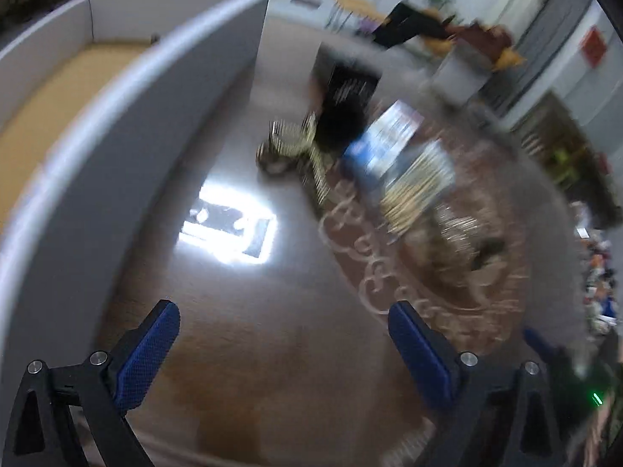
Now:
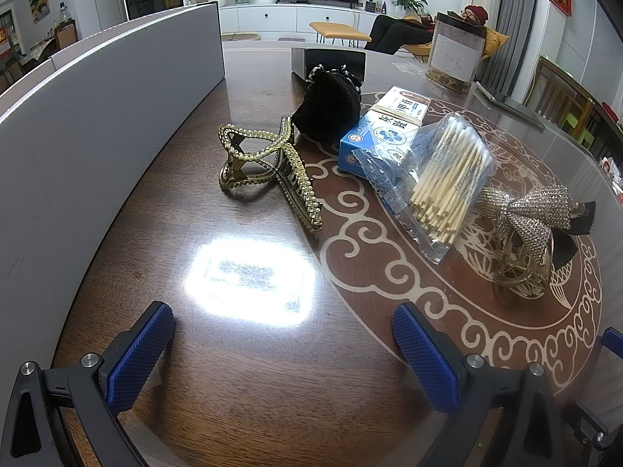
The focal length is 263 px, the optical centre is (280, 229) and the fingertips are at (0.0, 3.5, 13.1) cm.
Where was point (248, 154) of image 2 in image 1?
[284, 145]
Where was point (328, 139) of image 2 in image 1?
[337, 138]
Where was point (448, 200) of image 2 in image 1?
[407, 206]
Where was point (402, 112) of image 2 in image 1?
[395, 131]
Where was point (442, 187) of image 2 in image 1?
[405, 196]
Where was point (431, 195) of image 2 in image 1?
[396, 201]
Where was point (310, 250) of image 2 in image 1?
[313, 218]
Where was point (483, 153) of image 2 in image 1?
[444, 178]
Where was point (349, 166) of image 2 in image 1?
[347, 164]
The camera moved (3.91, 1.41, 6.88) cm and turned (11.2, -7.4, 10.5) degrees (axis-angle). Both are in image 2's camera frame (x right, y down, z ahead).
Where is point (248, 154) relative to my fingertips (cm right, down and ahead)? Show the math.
Same point in image 1: (284, 145)
Lens distortion: small
Corrected for the turn = (284, 145) rotated by (-11.2, 7.4, -10.5) degrees = (307, 196)
Parallax in x = 307 - 248 = 59 px
Pixels from centre = 307 - 280 = 27 px
Depth = (focal length * move right - pixels from centre * move ahead) / parallax = (263 * 3.91 - 27 * 6.88) / 59 = (1028.33 - 185.76) / 59 = 842.57 / 59 = 14.3 cm
Right of the camera = (x - centre x) * depth / focal length = (248 - 280) * 14.3 / 263 = -1.7 cm
Down from the camera = (y - centre y) * depth / focal length = (154 - 229) * 14.3 / 263 = -4.1 cm
From the fingertips = (right, down, depth) - fingertips = (-1.7, -4.1, 14.3) - (0.0, 3.5, 13.1) = (-1.7, -7.6, 1.2) cm
If I closed now, would that point be between the fingertips? no
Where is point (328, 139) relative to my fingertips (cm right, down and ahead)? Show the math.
Same point in image 1: (337, 138)
Lens distortion: small
Corrected for the turn = (337, 138) rotated by (-11.2, 7.4, -10.5) degrees = (357, 179)
Parallax in y = 179 - 139 = 40 px
Pixels from centre = 179 - 229 = -50 px
Depth = (focal length * move down - pixels from centre * move ahead) / parallax = (263 * 1.41 - (-50) * 6.88) / 40 = (370.83 - (-344)) / 40 = 714.83 / 40 = 17.9 cm
Right of the camera ~ 3.5 cm
Down from the camera ~ -6.5 cm
From the fingertips = (right, down, depth) - fingertips = (3.5, -6.5, 17.9) - (0.0, 3.5, 13.1) = (3.5, -10.0, 4.8) cm
If I closed now, would that point be between the fingertips? no
